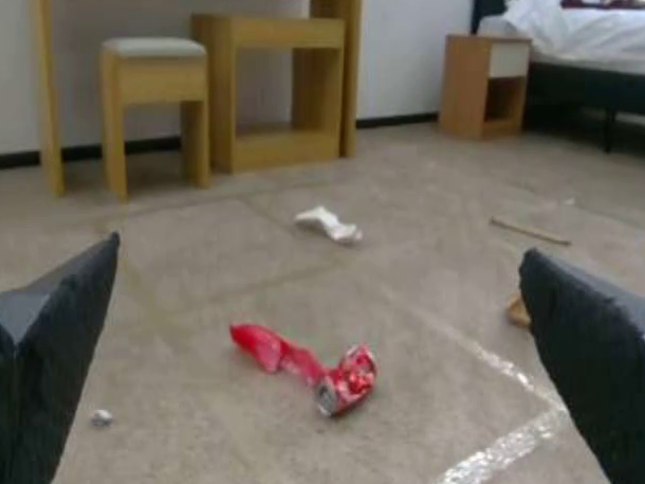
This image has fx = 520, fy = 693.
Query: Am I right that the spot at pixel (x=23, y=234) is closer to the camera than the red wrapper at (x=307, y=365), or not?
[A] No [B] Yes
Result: [A]
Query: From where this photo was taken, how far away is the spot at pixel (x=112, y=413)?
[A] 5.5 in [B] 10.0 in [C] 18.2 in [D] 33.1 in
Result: [D]
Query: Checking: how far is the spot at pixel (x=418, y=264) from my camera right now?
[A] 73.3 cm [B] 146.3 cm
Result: [B]
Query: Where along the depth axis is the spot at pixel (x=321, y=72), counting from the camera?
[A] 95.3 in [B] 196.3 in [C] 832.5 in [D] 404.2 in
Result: [A]
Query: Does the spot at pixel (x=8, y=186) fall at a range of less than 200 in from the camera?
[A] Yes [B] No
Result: [A]
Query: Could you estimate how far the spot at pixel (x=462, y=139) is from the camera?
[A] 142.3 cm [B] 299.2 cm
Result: [B]
